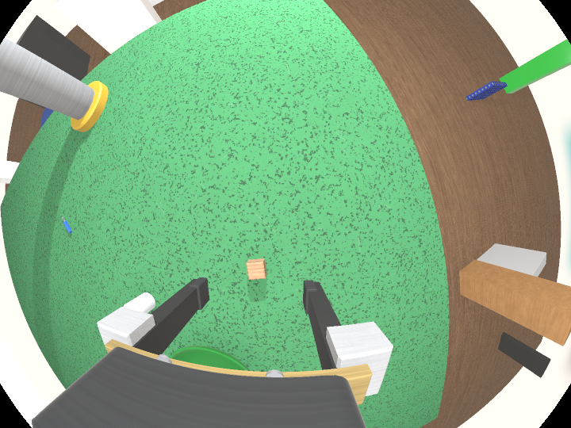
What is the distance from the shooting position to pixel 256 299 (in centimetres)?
21.4

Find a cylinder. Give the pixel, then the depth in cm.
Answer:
[142,303], 19.0 cm

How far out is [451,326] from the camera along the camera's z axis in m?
1.144

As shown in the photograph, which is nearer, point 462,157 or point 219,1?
point 219,1

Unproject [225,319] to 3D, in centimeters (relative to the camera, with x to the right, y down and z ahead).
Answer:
(-7.0, 12.5, 21.5)

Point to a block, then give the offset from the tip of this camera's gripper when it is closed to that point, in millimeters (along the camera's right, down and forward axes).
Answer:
[256,269], offset (-7, 0, 60)

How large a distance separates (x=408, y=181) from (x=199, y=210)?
9.48 inches

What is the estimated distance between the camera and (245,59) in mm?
207

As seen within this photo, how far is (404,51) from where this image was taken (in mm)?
1090

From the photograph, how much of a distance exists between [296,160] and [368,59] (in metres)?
0.182

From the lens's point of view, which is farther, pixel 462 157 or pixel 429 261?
pixel 462 157

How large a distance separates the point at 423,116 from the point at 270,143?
145.3 centimetres

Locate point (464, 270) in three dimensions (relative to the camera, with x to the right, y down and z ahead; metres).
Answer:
(1.338, 0.424, 1.096)

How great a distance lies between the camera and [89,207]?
0.211 meters

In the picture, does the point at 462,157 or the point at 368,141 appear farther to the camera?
the point at 462,157

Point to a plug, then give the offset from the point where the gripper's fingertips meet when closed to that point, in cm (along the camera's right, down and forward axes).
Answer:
[67,225], offset (-34.3, -3.5, 7.0)

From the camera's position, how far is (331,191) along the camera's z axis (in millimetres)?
211

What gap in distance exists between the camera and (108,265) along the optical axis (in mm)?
213

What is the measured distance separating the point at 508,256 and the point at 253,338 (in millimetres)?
1849

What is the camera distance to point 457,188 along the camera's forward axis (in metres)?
1.117
